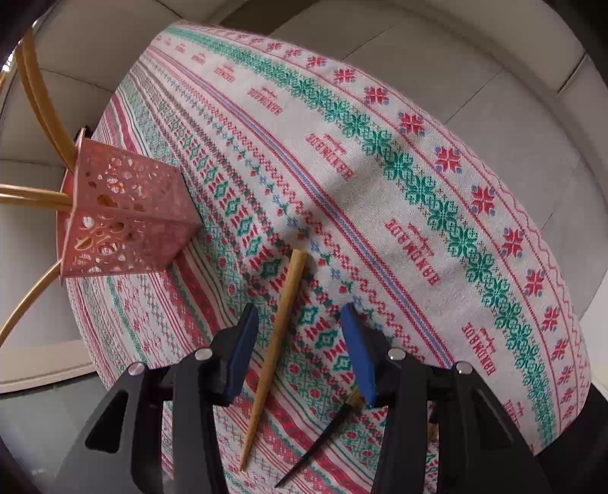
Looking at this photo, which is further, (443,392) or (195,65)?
(195,65)

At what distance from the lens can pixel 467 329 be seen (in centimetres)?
9.5

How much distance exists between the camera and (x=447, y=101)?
13.33 inches

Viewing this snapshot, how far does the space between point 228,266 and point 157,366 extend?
164 millimetres

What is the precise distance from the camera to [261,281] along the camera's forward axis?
0.138m

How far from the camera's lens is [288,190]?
0.425 ft

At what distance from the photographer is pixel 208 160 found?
0.160m

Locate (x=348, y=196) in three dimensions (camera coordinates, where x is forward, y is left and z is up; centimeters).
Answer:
(11.8, -2.5, 2.9)

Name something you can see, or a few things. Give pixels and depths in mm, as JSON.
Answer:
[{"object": "loose wooden chopstick", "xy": [283, 323], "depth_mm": 131}, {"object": "holder", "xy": [125, 217], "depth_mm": 101}, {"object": "black chopstick", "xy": [323, 437], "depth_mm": 123}, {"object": "patterned tablecloth", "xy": [380, 114], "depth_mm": 109}]

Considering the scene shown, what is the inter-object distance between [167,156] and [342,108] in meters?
0.164

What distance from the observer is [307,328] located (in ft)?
0.423

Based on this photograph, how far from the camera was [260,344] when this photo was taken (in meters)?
0.141

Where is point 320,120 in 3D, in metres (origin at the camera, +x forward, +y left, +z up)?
(0.125, -0.012, 0.079)

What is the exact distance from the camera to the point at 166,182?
0.148 metres

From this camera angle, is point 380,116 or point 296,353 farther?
point 296,353

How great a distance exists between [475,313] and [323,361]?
3.56 inches

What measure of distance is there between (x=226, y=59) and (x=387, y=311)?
24.4 cm

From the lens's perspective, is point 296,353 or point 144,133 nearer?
point 296,353
